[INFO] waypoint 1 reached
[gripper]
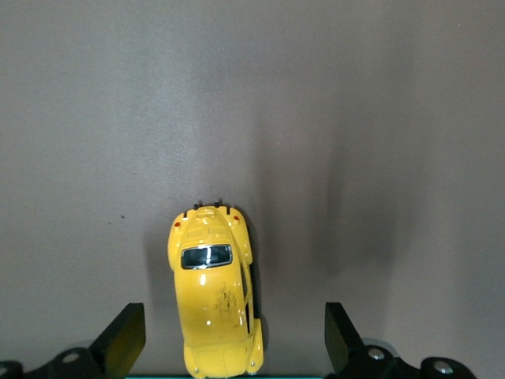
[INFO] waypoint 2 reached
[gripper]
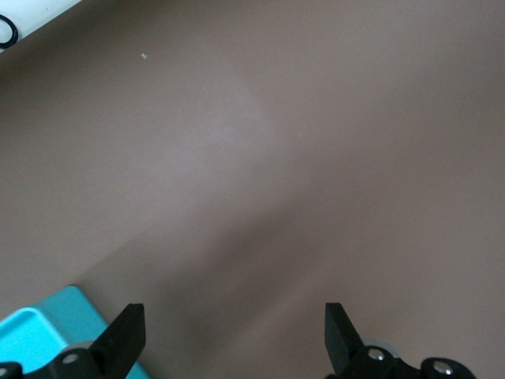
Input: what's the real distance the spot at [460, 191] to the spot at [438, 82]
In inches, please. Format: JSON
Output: {"estimate_in": 6.2}
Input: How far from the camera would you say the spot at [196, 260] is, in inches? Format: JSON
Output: {"estimate_in": 16.0}
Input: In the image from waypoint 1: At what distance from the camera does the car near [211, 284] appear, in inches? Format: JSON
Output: {"estimate_in": 5.6}
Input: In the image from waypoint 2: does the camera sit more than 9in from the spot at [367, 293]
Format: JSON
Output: {"estimate": true}
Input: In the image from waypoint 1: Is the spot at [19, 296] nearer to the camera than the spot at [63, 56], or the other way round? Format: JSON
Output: {"estimate": "spot at [63, 56]"}
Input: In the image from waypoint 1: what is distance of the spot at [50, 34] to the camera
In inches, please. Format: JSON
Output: {"estimate_in": 5.9}
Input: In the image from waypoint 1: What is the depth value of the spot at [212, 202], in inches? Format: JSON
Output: {"estimate_in": 6.6}
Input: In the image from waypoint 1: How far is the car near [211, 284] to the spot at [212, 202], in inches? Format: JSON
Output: {"estimate_in": 1.8}
